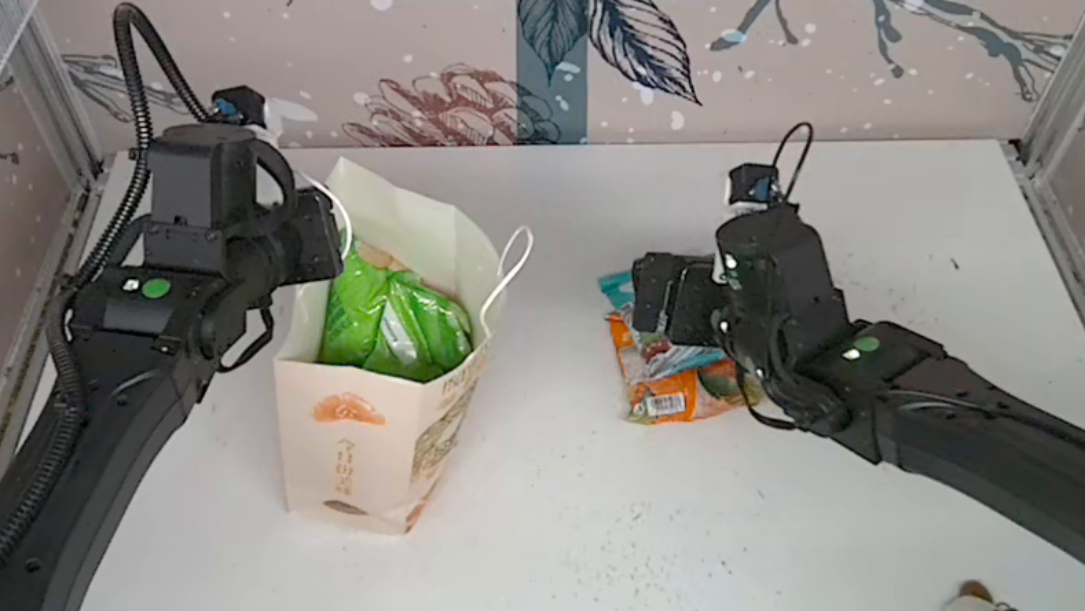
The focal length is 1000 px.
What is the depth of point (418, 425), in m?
0.766
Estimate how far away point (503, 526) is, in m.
0.925
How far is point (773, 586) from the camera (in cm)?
88.7
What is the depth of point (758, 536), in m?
0.927
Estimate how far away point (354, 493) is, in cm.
85.6
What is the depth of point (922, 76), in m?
1.197
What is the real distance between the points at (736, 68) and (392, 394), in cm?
66.5
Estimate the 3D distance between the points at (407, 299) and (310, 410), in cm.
15.8
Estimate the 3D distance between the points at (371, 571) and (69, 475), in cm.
46.6
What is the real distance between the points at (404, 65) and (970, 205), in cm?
68.6
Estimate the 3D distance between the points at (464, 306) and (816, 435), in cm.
37.0
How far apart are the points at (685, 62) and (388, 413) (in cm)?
62.3
